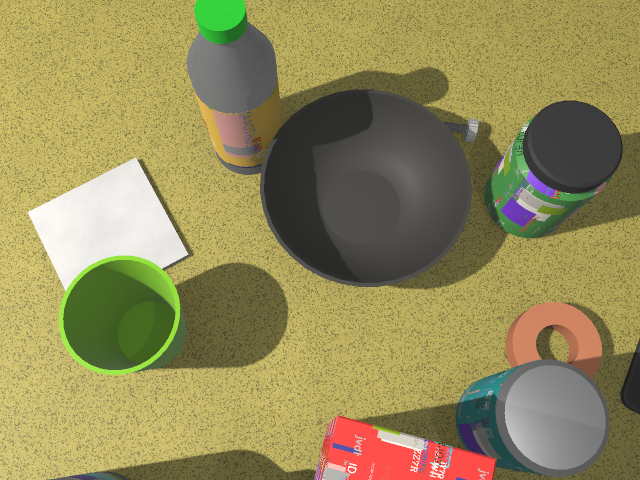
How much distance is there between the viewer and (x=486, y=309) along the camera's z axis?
519mm

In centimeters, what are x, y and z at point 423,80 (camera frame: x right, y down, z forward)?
(9.1, -14.0, 57.7)

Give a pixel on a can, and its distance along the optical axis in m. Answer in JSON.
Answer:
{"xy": [535, 418], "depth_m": 0.377}

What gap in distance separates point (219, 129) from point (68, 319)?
0.548 ft

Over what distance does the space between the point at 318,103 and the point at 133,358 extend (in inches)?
9.52

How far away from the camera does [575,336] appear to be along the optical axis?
494 mm

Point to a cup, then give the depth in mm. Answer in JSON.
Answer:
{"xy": [122, 317], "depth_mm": 510}

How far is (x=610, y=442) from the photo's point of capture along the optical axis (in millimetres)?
491

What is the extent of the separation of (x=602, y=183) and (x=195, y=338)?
31.5 centimetres

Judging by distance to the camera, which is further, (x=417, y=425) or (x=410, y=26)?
(x=410, y=26)

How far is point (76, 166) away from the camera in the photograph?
1.806 feet

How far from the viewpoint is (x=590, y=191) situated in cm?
44.5

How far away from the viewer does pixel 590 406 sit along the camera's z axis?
379mm

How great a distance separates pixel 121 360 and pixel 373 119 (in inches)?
10.61

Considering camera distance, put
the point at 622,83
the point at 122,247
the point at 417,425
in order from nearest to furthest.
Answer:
1. the point at 417,425
2. the point at 122,247
3. the point at 622,83

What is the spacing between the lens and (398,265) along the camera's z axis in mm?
506

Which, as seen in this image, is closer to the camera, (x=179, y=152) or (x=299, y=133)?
(x=299, y=133)

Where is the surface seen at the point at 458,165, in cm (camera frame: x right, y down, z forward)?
(10.6, -5.7, 50.2)

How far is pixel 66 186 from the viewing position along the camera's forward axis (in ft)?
1.79
